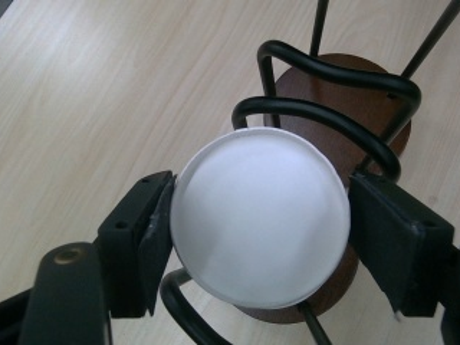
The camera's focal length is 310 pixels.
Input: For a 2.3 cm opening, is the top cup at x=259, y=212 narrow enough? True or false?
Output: false
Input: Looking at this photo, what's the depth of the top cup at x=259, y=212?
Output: 8.4 cm
